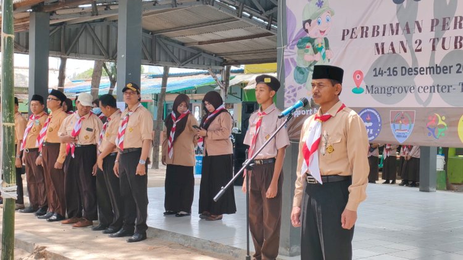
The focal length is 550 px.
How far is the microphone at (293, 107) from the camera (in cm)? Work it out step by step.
Edge pixels: (279, 118), (307, 98)
Real size across the view ≈ 27.2 cm
Size in the image = √((307 − 279)² + (118 − 98)²) = 34 px
Distance from the camera = focal length × real size / size in the image = 550 × 27.2 / 34 = 440.0 cm
